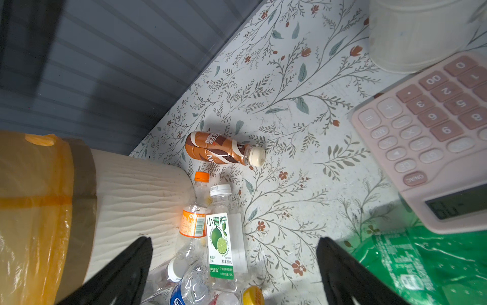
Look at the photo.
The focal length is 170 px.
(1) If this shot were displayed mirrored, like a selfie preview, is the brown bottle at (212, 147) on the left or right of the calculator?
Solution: right
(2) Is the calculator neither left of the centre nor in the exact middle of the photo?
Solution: yes
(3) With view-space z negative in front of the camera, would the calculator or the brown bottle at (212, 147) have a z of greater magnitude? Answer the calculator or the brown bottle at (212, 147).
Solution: the brown bottle
